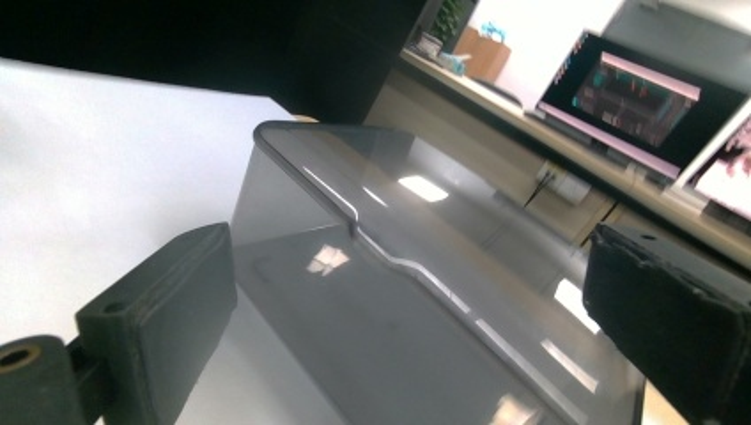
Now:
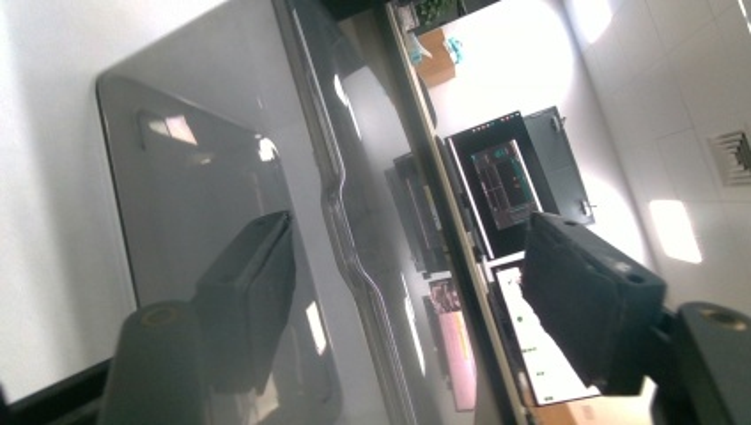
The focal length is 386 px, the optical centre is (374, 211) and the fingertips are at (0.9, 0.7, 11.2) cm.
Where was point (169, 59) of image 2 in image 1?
[247, 219]
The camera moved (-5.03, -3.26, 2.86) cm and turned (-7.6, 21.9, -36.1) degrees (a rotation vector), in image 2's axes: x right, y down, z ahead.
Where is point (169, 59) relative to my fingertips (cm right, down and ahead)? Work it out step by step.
Match in image 1: (247, 219)
Lens distortion: small
Corrected for the turn = (247, 219) rotated by (7.6, -21.9, 36.1) degrees = (100, 17)
Shift in x = 100 - 169 = -69 px
Pixels from centre = 100 - 374 = -274 px
Depth = (focal length * move right - pixels from centre * move ahead) / shift = (386 * (-5.03) - (-274) * 2.86) / (-69) = (-1941.58 - (-783.64)) / (-69) = -1157.94 / (-69) = 16.8 cm
Right of the camera = (x - centre x) * depth / focal length = (169 - 374) * 16.8 / 386 = -8.9 cm
Down from the camera = (y - centre y) * depth / focal length = (59 - 211) * 16.8 / 386 = -6.6 cm
Offset = (right, down, depth) - fingertips = (-8.9, -6.6, 16.8) - (0.9, 0.7, 11.2) = (-9.8, -7.3, 5.6) cm
If I closed now, would that point be between the fingertips? no
